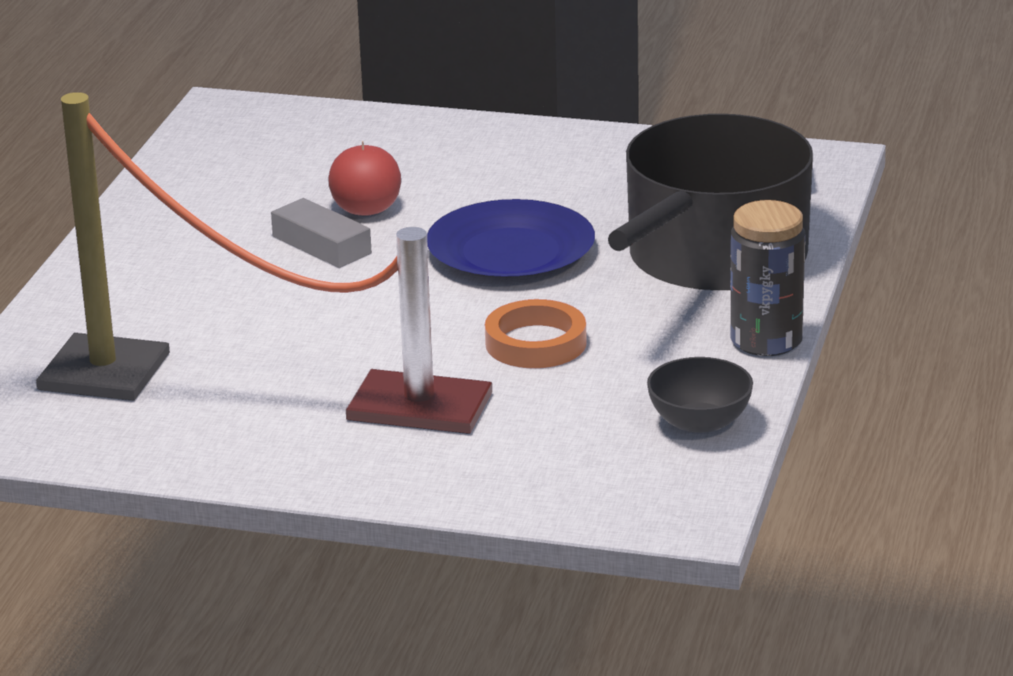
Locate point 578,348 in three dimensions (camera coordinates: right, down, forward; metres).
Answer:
(0.073, 0.011, 3.036)

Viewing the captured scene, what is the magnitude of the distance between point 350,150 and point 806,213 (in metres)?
0.516

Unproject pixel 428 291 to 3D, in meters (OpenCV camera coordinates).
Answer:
(-0.076, -0.045, 2.891)

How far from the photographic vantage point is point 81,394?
299.8cm

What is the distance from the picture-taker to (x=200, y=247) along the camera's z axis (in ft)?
10.754

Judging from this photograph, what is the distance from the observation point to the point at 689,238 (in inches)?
123.29

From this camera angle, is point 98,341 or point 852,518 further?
point 852,518

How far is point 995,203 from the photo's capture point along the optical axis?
17.379 feet

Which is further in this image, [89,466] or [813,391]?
[813,391]

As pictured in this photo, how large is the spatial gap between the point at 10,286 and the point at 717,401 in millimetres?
2435

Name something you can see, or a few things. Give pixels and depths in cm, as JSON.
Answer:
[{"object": "jar", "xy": [767, 278], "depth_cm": 297.9}, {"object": "pot", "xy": [706, 165], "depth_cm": 329.7}]

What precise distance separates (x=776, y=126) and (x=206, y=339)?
2.183ft

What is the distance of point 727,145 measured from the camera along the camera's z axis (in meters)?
3.284

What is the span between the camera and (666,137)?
3264mm

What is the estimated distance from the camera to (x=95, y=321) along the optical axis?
299.6cm

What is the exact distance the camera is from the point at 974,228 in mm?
5214

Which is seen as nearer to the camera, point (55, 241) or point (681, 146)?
point (681, 146)

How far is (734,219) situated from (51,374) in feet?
2.315
